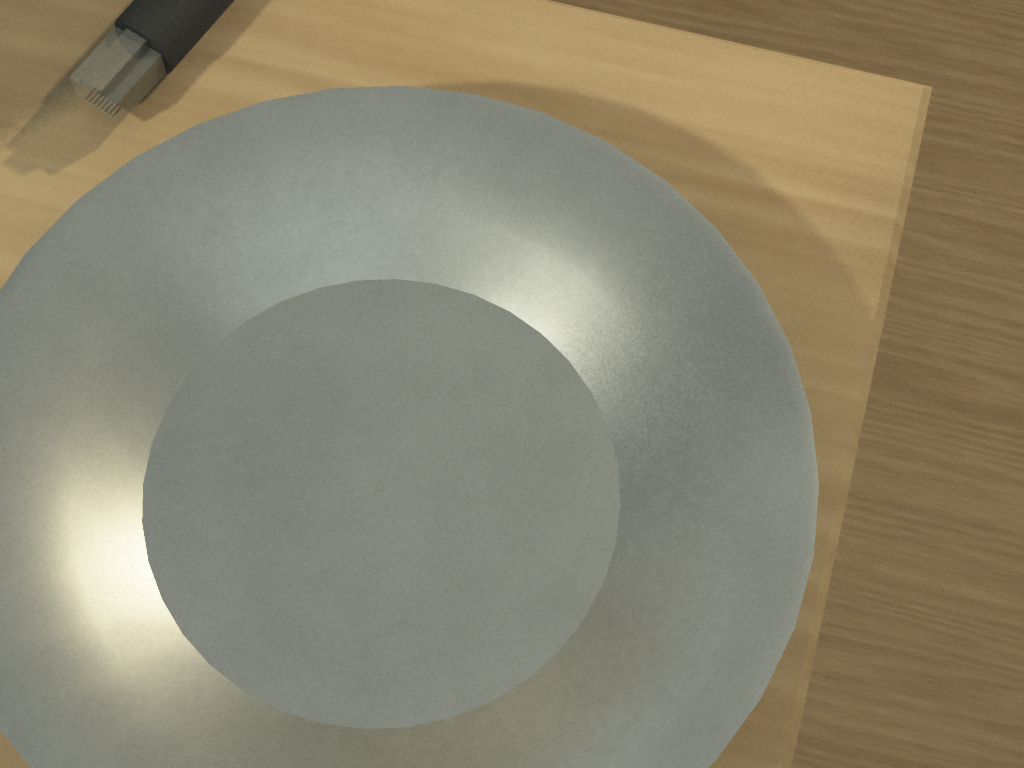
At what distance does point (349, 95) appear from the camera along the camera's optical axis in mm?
387

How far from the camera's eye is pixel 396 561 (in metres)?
0.365

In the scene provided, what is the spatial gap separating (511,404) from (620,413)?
2.1cm

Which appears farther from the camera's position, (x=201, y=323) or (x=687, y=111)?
(x=687, y=111)

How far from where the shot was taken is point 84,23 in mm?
415

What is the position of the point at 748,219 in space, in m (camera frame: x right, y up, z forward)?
(0.047, 0.033, 0.398)

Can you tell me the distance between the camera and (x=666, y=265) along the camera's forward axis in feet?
1.238

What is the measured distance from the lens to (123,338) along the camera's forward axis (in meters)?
0.375

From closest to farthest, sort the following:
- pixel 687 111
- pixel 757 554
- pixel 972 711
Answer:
pixel 757 554
pixel 687 111
pixel 972 711

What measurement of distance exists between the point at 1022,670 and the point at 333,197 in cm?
86.4

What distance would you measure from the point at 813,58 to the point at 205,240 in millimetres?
991

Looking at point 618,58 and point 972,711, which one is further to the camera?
point 972,711

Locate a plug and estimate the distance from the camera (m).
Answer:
[142, 51], 0.399 m

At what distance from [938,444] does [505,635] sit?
0.893 meters

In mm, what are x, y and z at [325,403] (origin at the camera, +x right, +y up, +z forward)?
(-35, -4, 377)

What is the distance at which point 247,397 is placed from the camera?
0.378m

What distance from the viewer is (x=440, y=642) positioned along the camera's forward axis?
0.359m

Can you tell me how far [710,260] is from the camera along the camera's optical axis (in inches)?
14.75
